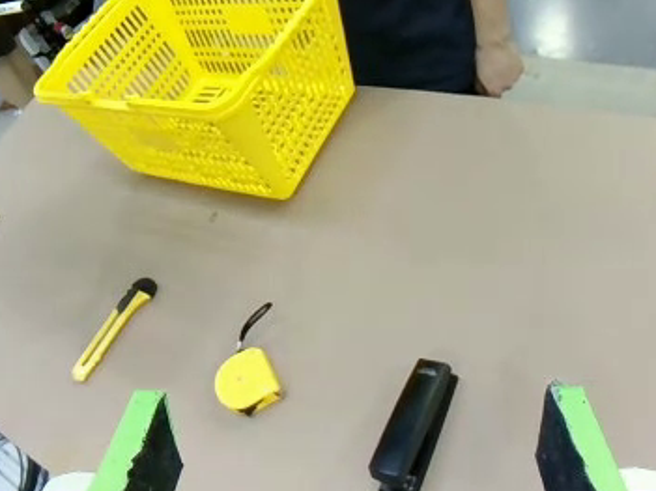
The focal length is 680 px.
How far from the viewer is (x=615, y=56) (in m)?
2.03

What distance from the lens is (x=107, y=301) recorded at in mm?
795

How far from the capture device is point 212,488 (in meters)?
0.60

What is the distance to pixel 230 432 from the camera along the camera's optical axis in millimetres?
633

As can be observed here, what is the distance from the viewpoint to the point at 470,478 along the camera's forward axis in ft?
1.73

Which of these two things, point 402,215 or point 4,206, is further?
point 4,206

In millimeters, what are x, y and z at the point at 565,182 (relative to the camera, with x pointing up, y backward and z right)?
(63, -659, 241)

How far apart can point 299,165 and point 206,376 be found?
10.14 inches

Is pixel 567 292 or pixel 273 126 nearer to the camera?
pixel 567 292

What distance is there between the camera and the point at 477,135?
0.73m

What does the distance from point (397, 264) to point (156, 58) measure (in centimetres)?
49.8

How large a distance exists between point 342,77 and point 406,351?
0.35m

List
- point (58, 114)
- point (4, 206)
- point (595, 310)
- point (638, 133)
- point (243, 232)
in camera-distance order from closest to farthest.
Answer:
point (595, 310)
point (638, 133)
point (243, 232)
point (4, 206)
point (58, 114)

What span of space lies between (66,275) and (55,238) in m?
0.08

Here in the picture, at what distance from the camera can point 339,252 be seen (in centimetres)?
71.2

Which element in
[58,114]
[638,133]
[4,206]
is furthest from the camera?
[58,114]

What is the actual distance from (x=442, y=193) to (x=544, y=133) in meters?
0.13

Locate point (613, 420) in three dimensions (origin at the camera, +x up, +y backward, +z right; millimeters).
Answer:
(-146, -507, 231)

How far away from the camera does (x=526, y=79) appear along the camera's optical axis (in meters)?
2.11

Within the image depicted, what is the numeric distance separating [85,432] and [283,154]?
0.38 metres

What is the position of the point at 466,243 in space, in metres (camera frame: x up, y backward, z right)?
(0.001, -0.660, 0.136)

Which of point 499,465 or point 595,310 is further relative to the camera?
point 595,310

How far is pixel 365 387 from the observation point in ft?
2.00
